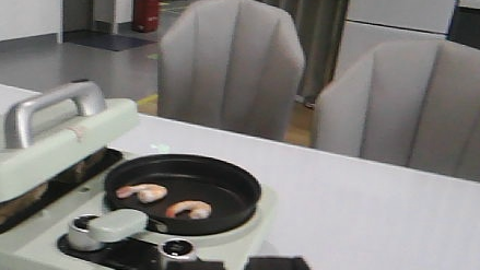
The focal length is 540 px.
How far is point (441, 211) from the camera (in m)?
0.752
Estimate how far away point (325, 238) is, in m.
0.641
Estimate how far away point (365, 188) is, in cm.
80.3
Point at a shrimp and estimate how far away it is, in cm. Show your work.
Location: (200, 209)
Edges: (166, 209), (210, 209)
Span in pixels = 210 − 166 = 44 px
Actual span ≈ 4.4 cm
Depth = focal length × actual span / span in pixels = 540 × 4.4 / 44 = 54.0 cm
